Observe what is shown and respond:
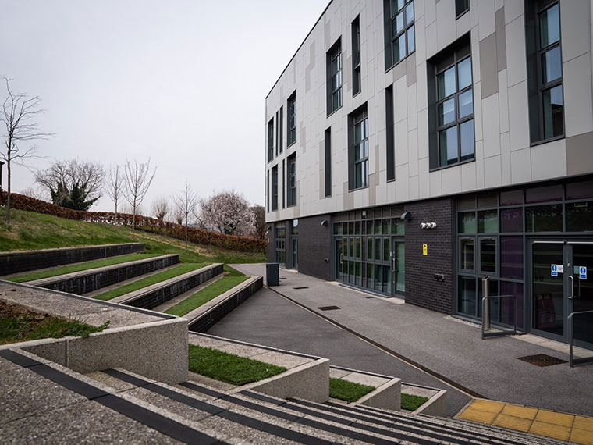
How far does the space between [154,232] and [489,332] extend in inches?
1387

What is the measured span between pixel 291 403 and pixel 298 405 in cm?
12

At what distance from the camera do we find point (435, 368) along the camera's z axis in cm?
657

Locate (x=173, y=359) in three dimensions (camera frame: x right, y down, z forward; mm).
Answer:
(-1357, 1513, 3867)

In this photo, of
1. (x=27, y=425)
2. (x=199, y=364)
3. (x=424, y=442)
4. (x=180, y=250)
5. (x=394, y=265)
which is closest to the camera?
(x=27, y=425)

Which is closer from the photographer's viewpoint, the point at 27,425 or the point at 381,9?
the point at 27,425

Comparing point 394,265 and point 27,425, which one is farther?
point 394,265

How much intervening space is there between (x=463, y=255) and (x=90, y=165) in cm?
6005

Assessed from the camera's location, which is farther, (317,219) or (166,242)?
(166,242)

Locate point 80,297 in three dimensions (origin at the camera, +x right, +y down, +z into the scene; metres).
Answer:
(-3.69, 1.29, 5.98)

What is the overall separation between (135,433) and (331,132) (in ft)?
62.1

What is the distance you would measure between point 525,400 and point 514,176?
17.7 feet

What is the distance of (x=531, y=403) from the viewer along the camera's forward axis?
517cm

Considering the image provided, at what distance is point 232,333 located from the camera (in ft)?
29.4

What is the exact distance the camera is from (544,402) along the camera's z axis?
5.18 m

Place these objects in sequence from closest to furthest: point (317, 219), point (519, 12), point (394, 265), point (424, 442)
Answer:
point (424, 442) → point (519, 12) → point (394, 265) → point (317, 219)

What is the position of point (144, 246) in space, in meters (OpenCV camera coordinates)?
(-11.30, 1.77, 26.06)

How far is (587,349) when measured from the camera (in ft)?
23.9

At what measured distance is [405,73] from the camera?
12.9m

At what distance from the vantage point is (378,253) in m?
15.4

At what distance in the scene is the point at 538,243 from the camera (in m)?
8.34

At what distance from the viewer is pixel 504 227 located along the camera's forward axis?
9250 mm

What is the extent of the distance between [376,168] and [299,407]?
12.5m
